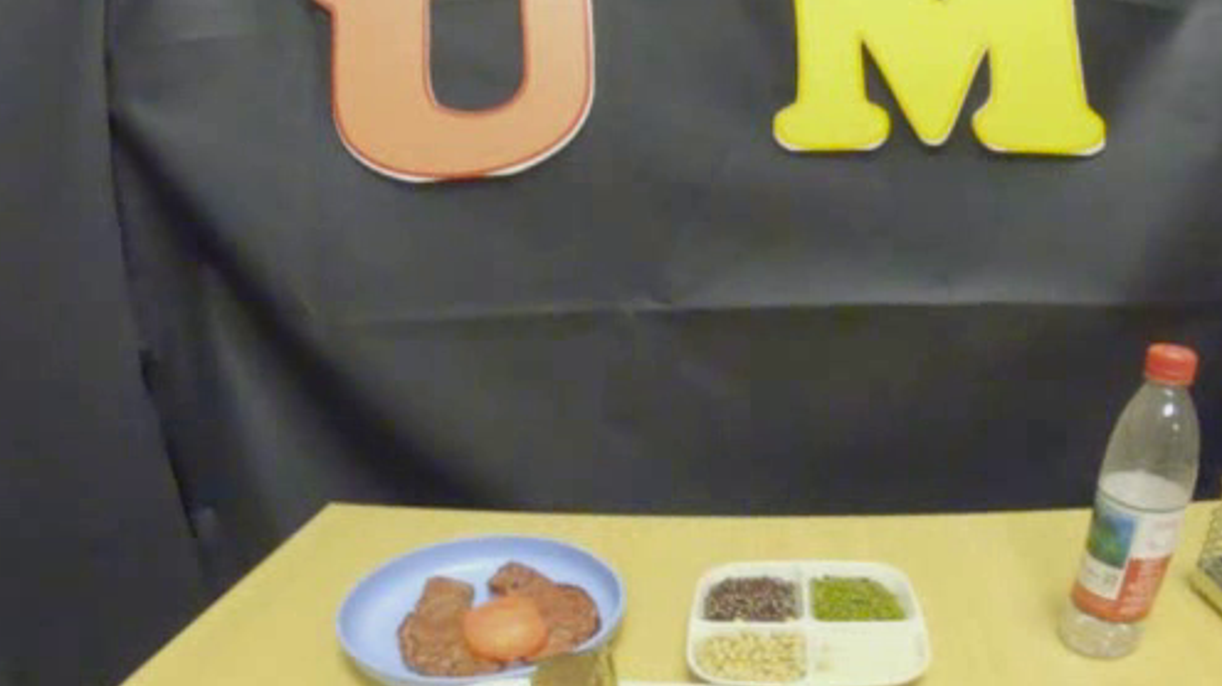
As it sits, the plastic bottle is 24.0 cm tall.
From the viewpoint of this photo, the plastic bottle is 41.7 cm away.
